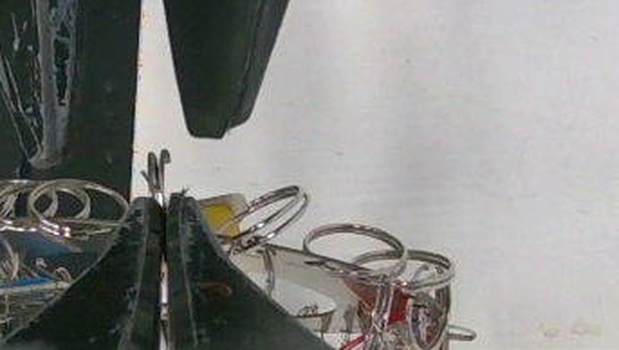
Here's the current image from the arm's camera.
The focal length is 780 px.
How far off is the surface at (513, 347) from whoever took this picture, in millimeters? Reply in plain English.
The surface at (513, 347) appears at a camera distance of 358 mm.
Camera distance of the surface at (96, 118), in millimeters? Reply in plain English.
As far as I can tell, the surface at (96, 118) is 407 mm from the camera.
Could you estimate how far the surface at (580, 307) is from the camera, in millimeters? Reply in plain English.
The estimated depth of the surface at (580, 307) from the camera is 362 mm.
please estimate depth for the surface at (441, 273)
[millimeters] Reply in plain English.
Relative to the camera, the surface at (441, 273) sits at a depth of 367 mm.
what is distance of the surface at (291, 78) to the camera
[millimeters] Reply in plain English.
The surface at (291, 78) sits 408 mm from the camera.
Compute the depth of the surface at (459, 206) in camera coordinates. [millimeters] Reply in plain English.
In this image, the depth of the surface at (459, 206) is roughly 380 mm.
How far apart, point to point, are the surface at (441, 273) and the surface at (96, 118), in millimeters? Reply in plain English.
The distance from the surface at (441, 273) to the surface at (96, 118) is 191 mm.
